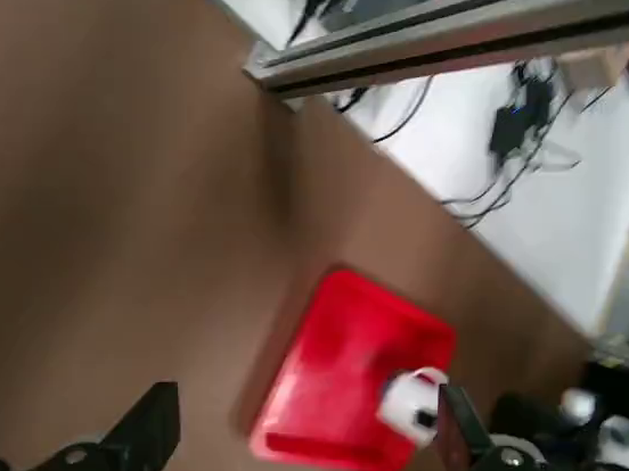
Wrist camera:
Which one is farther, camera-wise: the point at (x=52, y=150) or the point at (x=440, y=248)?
the point at (x=440, y=248)

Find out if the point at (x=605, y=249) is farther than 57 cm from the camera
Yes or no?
yes

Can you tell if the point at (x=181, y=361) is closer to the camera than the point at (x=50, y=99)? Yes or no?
no

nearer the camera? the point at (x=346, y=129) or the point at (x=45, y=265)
the point at (x=45, y=265)

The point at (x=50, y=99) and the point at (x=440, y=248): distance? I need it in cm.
58 cm

